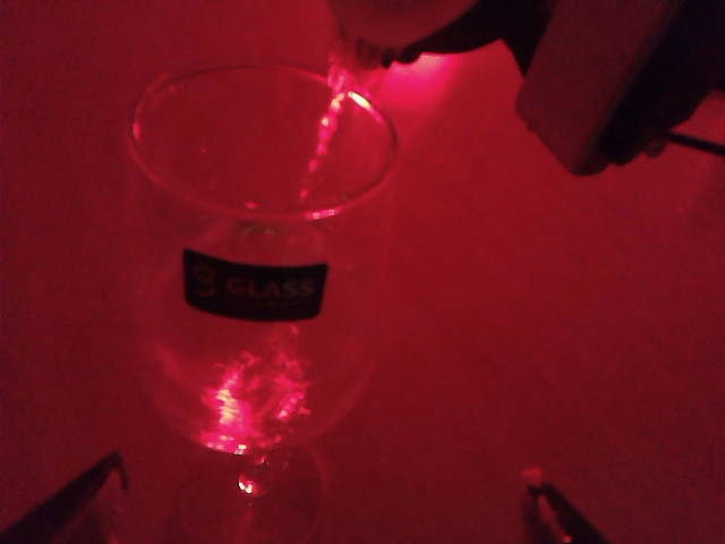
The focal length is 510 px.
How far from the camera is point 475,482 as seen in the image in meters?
0.30

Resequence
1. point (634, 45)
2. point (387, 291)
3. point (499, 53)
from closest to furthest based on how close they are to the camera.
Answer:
point (634, 45) → point (387, 291) → point (499, 53)

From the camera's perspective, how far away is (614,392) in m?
0.36

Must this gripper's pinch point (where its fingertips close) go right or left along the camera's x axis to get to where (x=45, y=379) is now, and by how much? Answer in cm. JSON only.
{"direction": "left", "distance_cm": 17.9}

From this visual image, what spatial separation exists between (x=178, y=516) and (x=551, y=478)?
0.21 m

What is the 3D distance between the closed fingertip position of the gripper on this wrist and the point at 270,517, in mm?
200

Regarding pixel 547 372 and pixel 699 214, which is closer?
pixel 547 372

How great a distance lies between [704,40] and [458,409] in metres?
0.27

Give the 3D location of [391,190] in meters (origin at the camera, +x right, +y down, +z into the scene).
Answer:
(0.017, -0.074, 0.463)

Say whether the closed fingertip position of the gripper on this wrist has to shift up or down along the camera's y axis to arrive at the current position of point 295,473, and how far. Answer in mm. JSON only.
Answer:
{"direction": "down", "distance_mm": 73}

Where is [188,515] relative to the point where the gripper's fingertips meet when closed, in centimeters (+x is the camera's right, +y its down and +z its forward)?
(-8.4, 8.5, 16.8)

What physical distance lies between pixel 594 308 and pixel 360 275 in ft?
0.61

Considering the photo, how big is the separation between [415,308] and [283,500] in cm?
16.0

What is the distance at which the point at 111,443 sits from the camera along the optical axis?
0.28m

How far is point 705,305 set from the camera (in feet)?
1.41

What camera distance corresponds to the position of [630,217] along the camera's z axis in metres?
0.50

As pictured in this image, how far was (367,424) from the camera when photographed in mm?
311

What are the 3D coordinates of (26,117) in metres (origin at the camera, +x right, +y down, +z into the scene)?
(-0.300, -0.136, 0.448)

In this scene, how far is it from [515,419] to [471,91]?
0.42 metres

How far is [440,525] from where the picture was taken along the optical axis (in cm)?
27.9

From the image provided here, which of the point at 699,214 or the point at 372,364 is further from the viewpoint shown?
the point at 699,214

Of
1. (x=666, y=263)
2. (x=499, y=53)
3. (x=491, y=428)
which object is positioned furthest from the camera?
(x=499, y=53)

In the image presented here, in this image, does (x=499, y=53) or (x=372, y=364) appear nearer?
(x=372, y=364)

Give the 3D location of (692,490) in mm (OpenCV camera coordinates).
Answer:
(197, 133, 317)

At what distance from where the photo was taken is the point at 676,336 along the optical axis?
40.1cm

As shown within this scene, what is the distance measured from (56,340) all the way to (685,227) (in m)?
0.54

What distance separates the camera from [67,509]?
0.253ft
